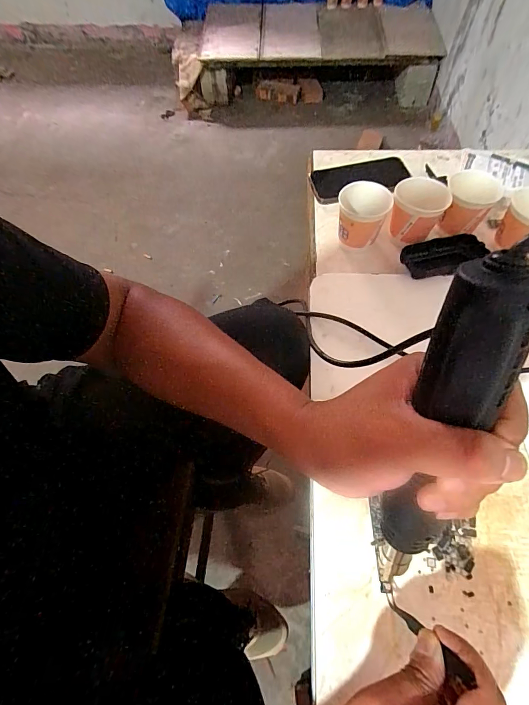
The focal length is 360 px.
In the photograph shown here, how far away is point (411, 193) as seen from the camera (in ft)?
1.59

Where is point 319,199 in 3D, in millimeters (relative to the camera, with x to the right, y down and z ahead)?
(87, -240, 558)

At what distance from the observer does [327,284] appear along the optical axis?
1.519 ft

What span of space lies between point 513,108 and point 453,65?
64.4cm

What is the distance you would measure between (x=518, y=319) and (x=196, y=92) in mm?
2185

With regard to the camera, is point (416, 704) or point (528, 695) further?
point (528, 695)

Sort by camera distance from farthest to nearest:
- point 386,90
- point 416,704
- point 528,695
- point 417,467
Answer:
point 386,90 → point 528,695 → point 416,704 → point 417,467

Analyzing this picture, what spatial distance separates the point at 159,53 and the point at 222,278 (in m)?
1.75

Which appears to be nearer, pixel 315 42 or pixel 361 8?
pixel 315 42

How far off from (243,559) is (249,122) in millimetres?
2148

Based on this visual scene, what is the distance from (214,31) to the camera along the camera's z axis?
5.928ft

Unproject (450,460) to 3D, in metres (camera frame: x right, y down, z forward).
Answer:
(0.082, 0.048, 0.157)

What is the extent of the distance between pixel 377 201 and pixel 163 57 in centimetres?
242.4

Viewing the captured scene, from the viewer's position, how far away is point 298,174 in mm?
1659

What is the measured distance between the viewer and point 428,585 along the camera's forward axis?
299 millimetres

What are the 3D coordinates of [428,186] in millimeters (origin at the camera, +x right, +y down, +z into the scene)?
(220, -224, 479)

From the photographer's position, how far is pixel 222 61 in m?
1.74

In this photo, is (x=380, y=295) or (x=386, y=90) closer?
(x=380, y=295)

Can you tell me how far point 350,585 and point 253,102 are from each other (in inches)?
87.67

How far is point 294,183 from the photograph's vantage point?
1682 mm

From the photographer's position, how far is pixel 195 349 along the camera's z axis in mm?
302

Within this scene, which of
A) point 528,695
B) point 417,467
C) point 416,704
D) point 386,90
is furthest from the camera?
point 386,90

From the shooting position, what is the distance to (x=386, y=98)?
2.09 m
